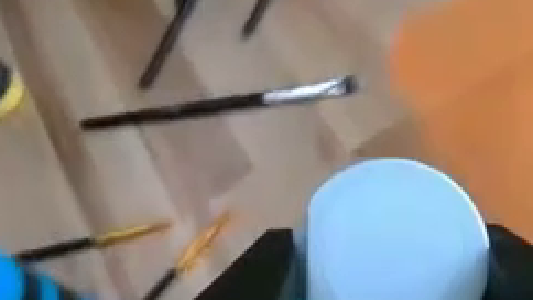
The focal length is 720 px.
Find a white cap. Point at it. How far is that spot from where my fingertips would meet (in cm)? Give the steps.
Where the fingertips would meet: at (395, 253), depth ≈ 10.9 cm
White cap: at (397, 259), depth ≈ 9.3 cm
Ahead = object depth − fingertip depth = 9.3 − 10.9 = -1.6 cm
Right of the fingertips ≈ -0.1 cm
Down from the fingertips ≈ -0.2 cm
Distance = √(ahead² + right² + down²) = √((-1.6)² + (-0.1)² + (-0.2)²) = 1.6 cm
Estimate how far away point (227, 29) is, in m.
0.398
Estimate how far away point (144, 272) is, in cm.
34.3
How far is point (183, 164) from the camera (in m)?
0.365
